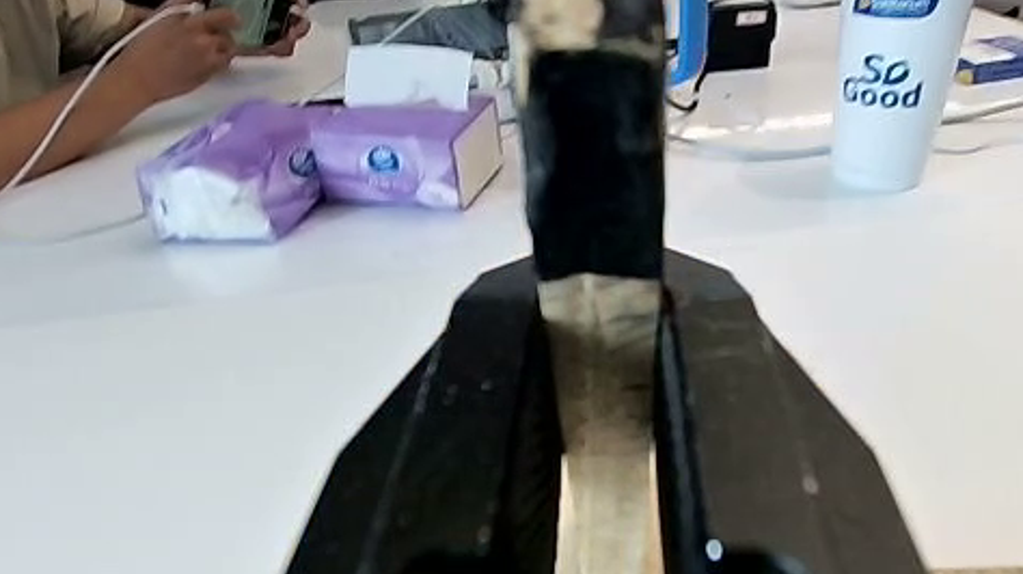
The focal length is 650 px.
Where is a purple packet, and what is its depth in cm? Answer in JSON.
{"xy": [236, 182], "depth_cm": 46.4}
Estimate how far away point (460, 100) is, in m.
0.511
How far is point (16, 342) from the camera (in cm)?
38.8
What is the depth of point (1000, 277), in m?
0.389
